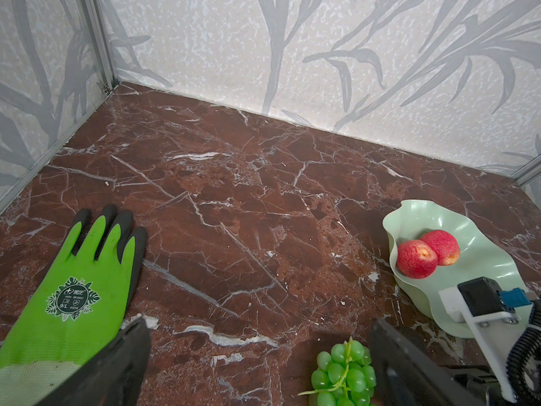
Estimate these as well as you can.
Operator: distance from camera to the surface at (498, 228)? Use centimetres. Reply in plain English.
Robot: The range from the camera to the surface at (498, 228) is 54.7 centimetres.
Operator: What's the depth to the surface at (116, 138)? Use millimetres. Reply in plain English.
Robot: The depth of the surface at (116, 138) is 409 millimetres.
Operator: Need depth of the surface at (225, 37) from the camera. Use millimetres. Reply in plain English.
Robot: From the lens, the surface at (225, 37) is about 491 millimetres away.
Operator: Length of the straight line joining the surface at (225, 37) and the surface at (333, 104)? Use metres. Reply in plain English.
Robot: The distance from the surface at (225, 37) to the surface at (333, 104) is 0.299 metres.
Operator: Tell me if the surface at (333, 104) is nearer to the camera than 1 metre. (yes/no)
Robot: Yes
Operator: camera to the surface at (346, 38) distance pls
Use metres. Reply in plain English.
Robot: The range from the camera to the surface at (346, 38) is 0.498 metres.
